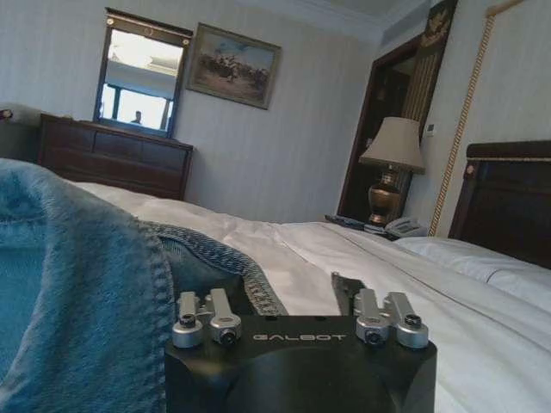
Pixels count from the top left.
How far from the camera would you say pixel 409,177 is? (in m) approximately 2.42 m
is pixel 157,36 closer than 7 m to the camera yes
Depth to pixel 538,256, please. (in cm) approximately 137 cm
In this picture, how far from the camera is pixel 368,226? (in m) approximately 2.13 m
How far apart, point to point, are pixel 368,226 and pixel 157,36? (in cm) approximately 251 cm
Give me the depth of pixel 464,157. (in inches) approximately 76 in
